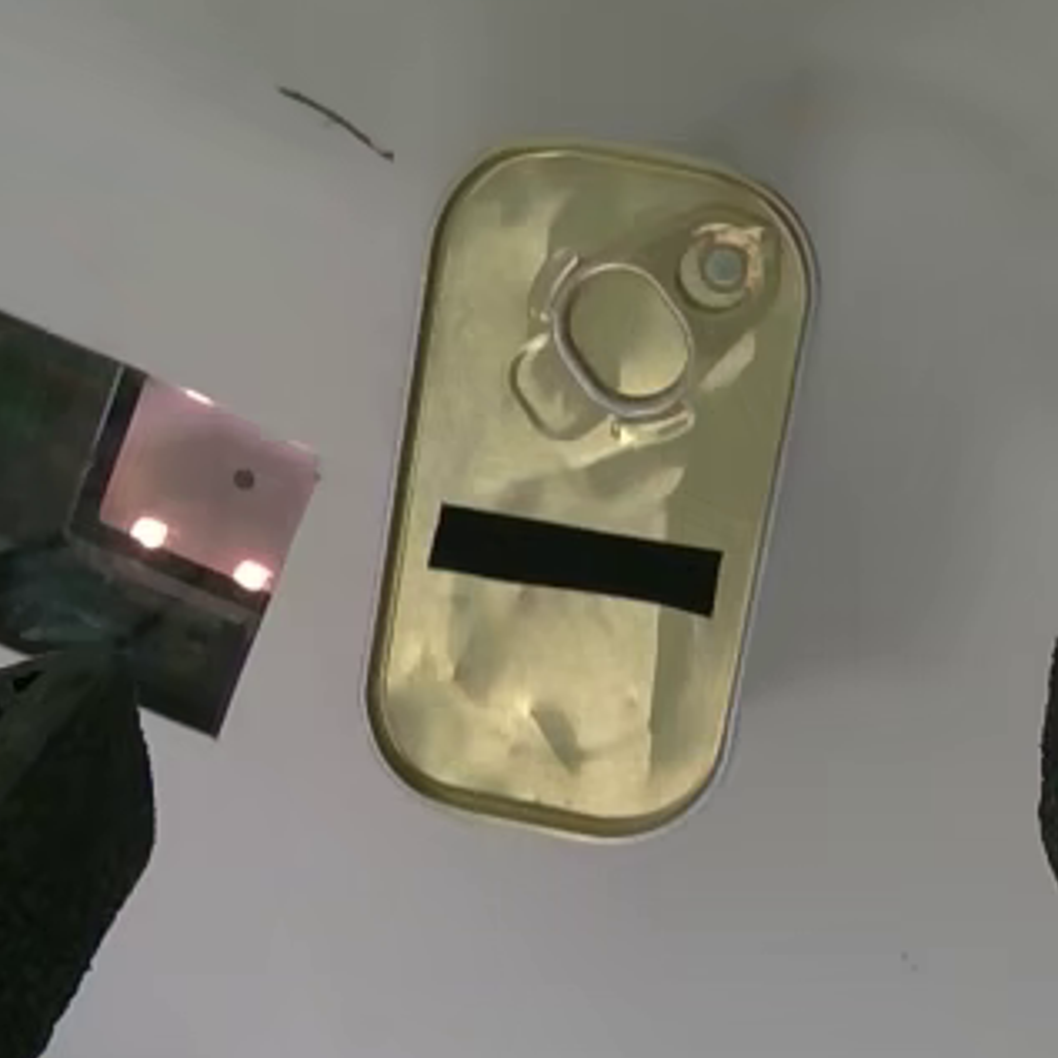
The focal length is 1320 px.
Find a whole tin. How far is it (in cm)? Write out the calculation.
Pixel: (592, 492)
Opposite edges: (520, 822), (644, 152)
Size in the image = √((644 - 520)² + (822 - 152)²) = 681 px
Physical size ≈ 10.6 cm
Distance = focal length · physical size / size in the image = 1320 · 10.6 / 681 = 20.5 cm
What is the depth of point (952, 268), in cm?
23.5
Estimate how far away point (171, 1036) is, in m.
0.263
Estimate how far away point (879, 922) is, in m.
0.255
